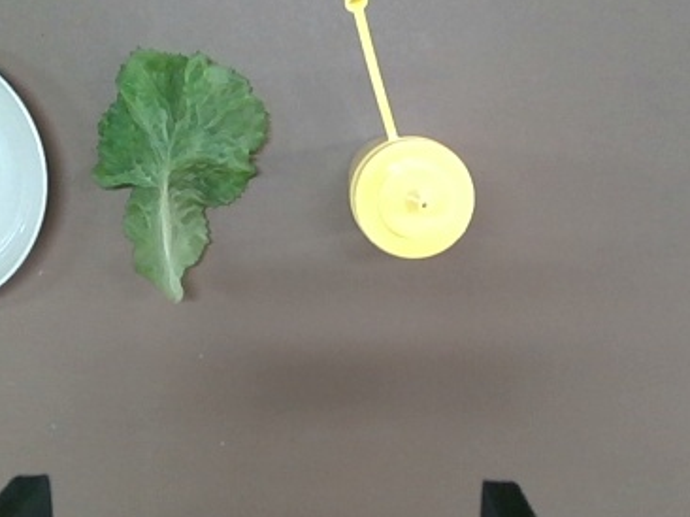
<question>What is the depth value of the point at (238, 259), in inches?</question>
<answer>21.3</answer>
<question>The point at (55, 33) is how far from the camera, in inches?</question>
<answer>20.2</answer>
<question>Find the distance between the point at (110, 316) and the camera. Answer in inches.</question>
<answer>21.5</answer>
<question>what is distance between the point at (82, 29) and the point at (525, 474)
Answer in inches.</question>
<answer>18.4</answer>
<question>Say the depth of the point at (195, 83). Answer in inches.</question>
<answer>20.0</answer>
